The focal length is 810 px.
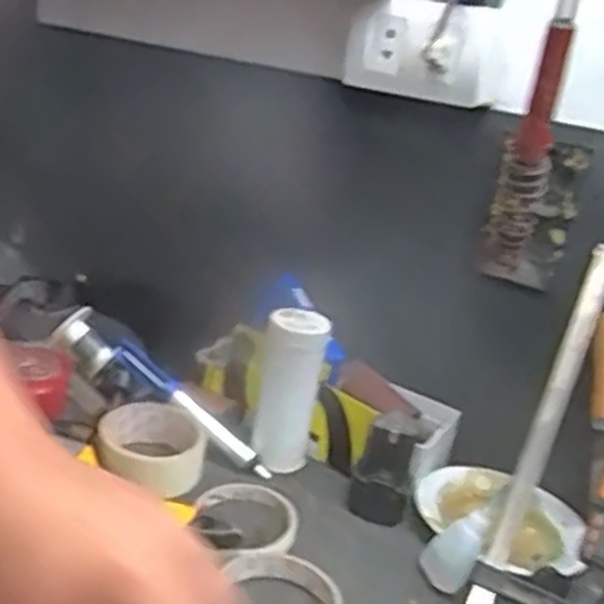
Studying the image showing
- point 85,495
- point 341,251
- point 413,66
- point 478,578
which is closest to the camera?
point 85,495

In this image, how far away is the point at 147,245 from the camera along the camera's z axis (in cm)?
94.9

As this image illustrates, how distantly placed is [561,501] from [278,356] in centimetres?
27.0

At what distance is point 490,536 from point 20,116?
706mm

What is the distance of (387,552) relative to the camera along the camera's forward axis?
652mm

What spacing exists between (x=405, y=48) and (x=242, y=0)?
0.767 feet

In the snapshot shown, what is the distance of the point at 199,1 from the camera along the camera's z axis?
843 mm

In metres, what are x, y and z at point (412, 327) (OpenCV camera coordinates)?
(0.107, 0.024, 0.810)

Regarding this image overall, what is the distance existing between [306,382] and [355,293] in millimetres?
144

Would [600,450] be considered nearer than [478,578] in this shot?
No

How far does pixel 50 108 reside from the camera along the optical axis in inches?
36.96

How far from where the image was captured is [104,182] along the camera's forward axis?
0.948 m

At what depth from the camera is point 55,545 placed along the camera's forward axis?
0.295 m

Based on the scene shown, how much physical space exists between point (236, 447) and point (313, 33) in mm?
390

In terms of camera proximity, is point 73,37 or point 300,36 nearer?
point 300,36

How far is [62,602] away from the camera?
28.5 cm

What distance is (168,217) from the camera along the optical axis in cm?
93.3

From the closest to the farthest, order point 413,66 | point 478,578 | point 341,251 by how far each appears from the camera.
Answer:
point 478,578, point 413,66, point 341,251

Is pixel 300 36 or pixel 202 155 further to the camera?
pixel 202 155

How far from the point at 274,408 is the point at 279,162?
26.2 cm

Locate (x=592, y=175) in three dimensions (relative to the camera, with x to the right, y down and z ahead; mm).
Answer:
(238, -105, 689)

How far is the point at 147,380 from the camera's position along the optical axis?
73.4 cm

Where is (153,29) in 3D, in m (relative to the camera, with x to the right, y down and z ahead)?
(-0.166, -0.304, 0.880)
